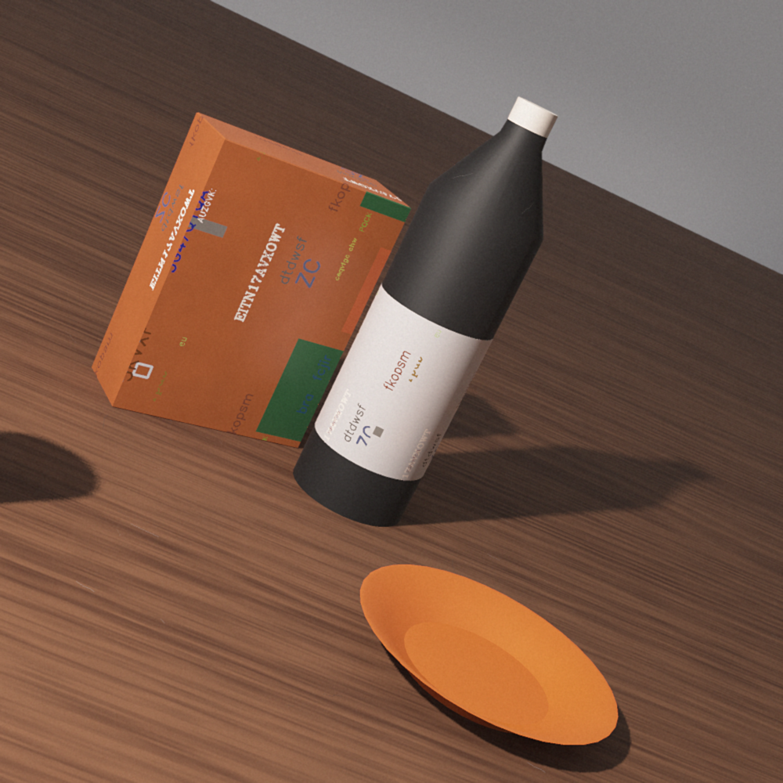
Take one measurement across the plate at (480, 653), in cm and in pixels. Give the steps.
Physical span ~ 16.7 cm
Edge pixels: (362, 585), (611, 730)
Span in the image = sqrt((611 - 362)**2 + (730 - 585)**2) = 288 px
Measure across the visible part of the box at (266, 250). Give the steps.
Physical span ~ 21.3 cm
Edge pixels: (195, 424), (306, 153)
Span in the image = sqrt((306 - 195)**2 + (424 - 153)**2) = 293 px
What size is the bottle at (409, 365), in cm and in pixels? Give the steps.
Physical span ~ 31.2 cm
Edge pixels: (336, 512), (539, 106)
Span in the image = sqrt((539 - 336)**2 + (512 - 106)**2) = 454 px
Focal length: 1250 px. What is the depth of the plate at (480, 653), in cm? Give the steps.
Depth = focal length * physical span / span in the image = 1250 * 16.7 / 288 = 72.5 cm
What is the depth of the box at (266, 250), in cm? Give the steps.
Depth = focal length * physical span / span in the image = 1250 * 21.3 / 293 = 90.9 cm
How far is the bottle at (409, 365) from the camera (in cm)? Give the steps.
Depth = focal length * physical span / span in the image = 1250 * 31.2 / 454 = 85.9 cm
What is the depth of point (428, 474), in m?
1.049
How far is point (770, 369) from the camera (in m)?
2.503
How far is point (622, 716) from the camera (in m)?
0.801
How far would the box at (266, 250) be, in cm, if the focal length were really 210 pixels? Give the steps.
Depth = focal length * physical span / span in the image = 210 * 21.3 / 293 = 15.3 cm
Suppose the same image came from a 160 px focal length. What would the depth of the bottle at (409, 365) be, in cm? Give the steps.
Depth = focal length * physical span / span in the image = 160 * 31.2 / 454 = 11.0 cm
